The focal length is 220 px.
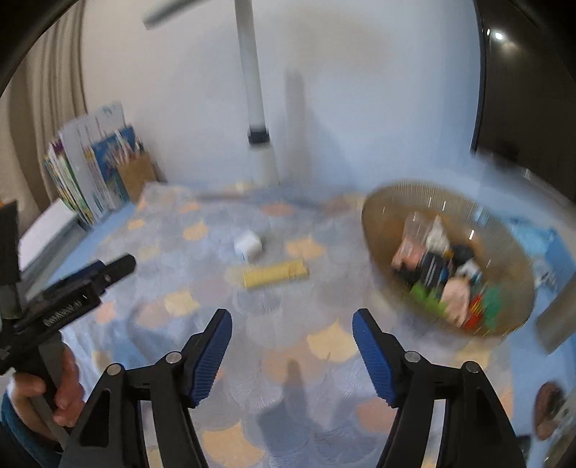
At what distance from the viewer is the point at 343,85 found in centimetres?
29.1

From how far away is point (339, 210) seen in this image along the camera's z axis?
0.360 meters

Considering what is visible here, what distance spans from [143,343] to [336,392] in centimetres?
22.1

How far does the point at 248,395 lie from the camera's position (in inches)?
6.77

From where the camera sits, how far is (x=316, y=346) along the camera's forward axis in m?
0.207

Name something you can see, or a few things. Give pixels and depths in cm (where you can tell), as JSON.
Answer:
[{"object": "yellow block", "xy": [275, 274], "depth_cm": 26.9}, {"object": "ribbed amber bowl", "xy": [504, 248]}, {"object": "white cube", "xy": [247, 245], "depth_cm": 29.1}, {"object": "scale-patterned mat", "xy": [173, 317], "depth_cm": 23.7}]

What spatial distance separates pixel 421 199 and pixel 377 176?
0.366ft

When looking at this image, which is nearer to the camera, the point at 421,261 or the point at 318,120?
the point at 421,261

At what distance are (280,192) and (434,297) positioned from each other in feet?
0.931

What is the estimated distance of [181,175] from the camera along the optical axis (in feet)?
1.688

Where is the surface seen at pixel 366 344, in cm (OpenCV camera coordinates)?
(3.4, 4.0, 9.0)

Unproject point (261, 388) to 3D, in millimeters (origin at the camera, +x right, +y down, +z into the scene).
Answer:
(-26, 124, 177)

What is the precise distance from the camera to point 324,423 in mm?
149

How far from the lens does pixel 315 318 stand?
23.1cm

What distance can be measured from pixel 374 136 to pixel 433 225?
187 mm

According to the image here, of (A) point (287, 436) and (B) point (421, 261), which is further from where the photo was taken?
(B) point (421, 261)

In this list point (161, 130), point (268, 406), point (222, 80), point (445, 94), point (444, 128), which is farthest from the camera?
point (161, 130)

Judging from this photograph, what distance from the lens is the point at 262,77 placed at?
1.026 ft
